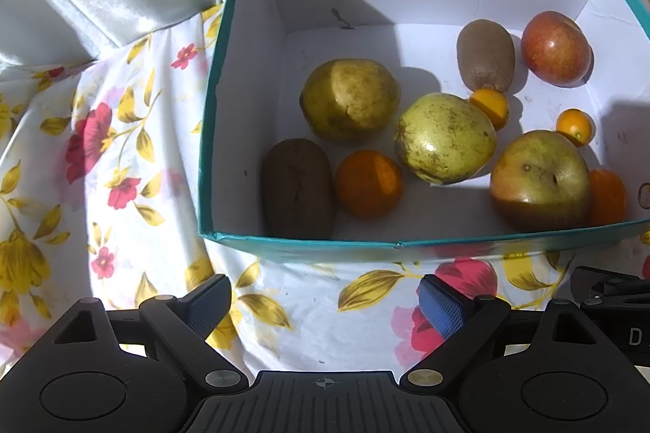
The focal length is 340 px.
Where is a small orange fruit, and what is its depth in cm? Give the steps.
Pixel: (369, 186)
Opposite edges: (365, 149), (371, 218)
Apparent size = √((371 - 365)² + (218 - 149)²) = 69 px
Actual size ≈ 4.2 cm
Distance from the camera = focal length × actual size / apparent size = 340 × 4.2 / 69 = 20.7 cm
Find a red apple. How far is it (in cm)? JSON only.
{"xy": [555, 48], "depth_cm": 19.3}
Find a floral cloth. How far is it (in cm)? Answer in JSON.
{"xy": [76, 164], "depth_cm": 27.7}
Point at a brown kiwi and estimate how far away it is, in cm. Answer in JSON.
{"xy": [486, 54], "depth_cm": 21.0}
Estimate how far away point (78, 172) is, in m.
0.275
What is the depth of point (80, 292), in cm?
24.1
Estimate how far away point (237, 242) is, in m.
0.133
